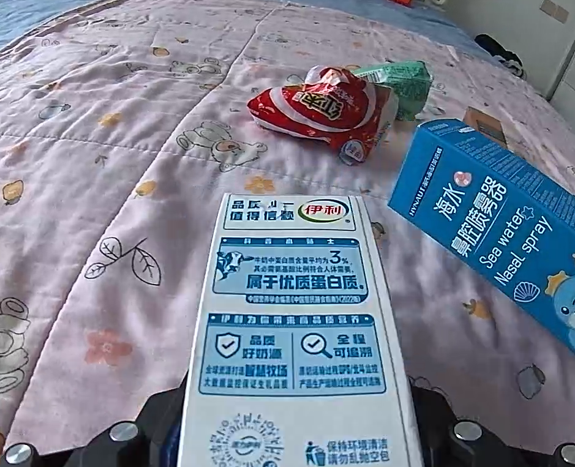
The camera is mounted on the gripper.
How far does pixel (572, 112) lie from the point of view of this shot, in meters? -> About 1.632 meters
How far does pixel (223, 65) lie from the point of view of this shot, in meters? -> About 0.365 meters
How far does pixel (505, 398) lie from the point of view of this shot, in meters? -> About 0.142 meters
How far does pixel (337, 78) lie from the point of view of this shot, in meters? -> About 0.239 meters
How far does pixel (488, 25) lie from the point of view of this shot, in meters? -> About 1.671 meters
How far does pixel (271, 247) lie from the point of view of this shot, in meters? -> About 0.109 meters
